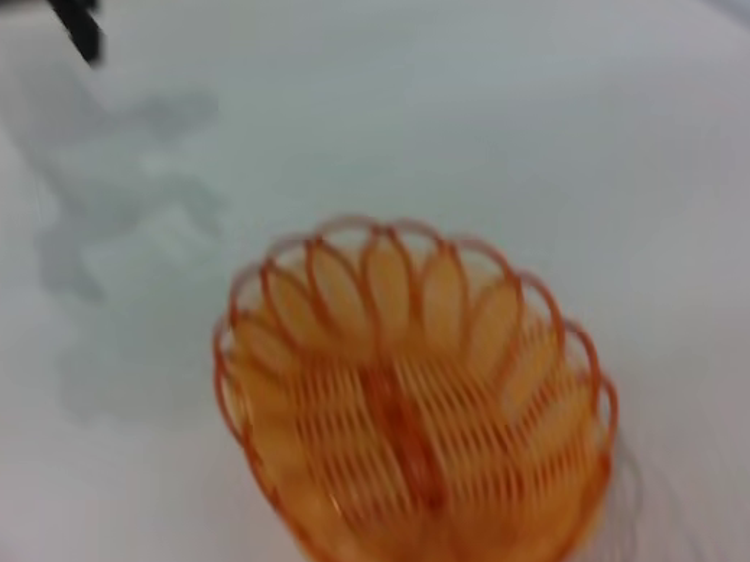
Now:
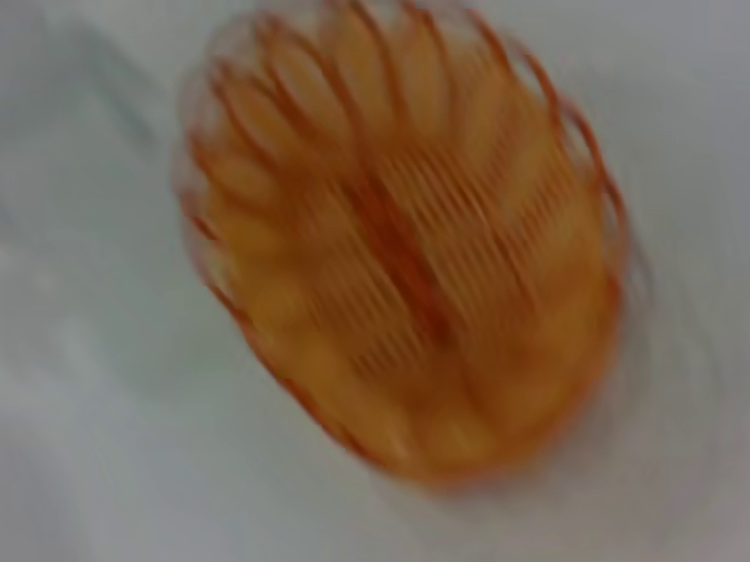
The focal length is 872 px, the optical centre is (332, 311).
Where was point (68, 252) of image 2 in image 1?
[94, 427]
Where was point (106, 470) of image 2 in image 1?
out of view
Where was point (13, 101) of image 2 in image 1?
[75, 299]
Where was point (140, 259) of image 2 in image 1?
[160, 441]
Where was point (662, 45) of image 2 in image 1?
[656, 322]
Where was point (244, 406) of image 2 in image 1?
out of view
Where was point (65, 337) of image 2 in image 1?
[73, 503]
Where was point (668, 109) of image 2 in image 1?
[661, 373]
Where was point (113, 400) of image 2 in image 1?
out of view
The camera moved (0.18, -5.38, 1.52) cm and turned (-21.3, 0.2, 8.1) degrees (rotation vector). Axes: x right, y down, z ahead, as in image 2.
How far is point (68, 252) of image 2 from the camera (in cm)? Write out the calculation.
Same point in image 1: (94, 427)
Lens distortion: small
With the camera's turn undone = (94, 427) rotated by (21.3, -0.2, -8.1) degrees = (83, 133)
Disparity in y = 133 - 252 = -119 px
Pixels from centre = 133 - 311 = -178 px
Depth = (focal length * move down - pixels from centre * move ahead) / disparity = (872 * (-5.38) - (-178) * 1.52) / (-119) = (-4691.36 - (-270.56)) / (-119) = -4420.8 / (-119) = 37.1 cm
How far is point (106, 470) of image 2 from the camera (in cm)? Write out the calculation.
Same point in image 1: out of view, so can't triangulate
Estimated depth: about 32.8 cm
